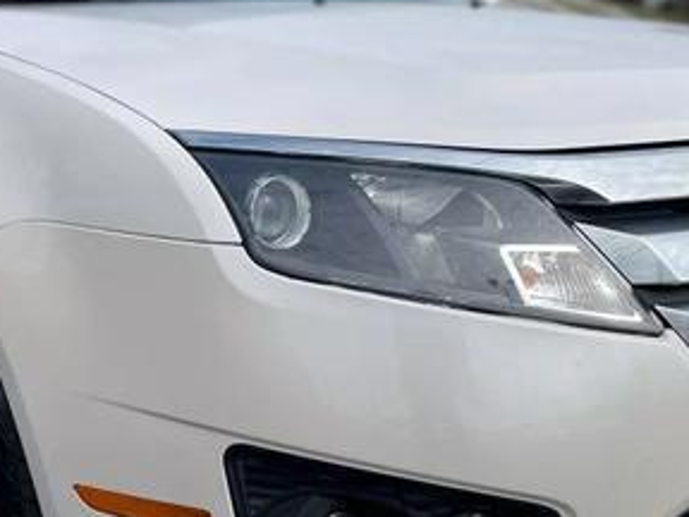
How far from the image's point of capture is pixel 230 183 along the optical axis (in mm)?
1664

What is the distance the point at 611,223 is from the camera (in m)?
1.67

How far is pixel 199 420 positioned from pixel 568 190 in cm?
55

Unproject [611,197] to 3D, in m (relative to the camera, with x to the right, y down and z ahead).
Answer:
(0.34, -0.08, 1.67)

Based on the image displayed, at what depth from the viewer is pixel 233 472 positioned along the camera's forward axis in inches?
64.4

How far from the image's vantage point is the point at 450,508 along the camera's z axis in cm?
164

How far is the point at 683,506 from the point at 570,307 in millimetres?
296

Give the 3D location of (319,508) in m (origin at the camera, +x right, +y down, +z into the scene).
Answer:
(-0.03, 0.31, 1.64)

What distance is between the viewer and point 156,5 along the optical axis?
2694mm

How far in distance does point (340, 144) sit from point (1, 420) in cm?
64

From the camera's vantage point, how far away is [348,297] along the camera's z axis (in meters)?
1.59

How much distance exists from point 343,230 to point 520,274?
0.74ft

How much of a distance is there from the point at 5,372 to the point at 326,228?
1.70 feet

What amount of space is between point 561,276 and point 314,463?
382mm

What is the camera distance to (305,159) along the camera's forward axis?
1683 millimetres

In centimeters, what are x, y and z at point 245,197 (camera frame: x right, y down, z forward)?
(-12, -8, 165)

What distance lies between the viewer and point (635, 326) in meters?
1.61

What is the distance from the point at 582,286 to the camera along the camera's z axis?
63.8 inches
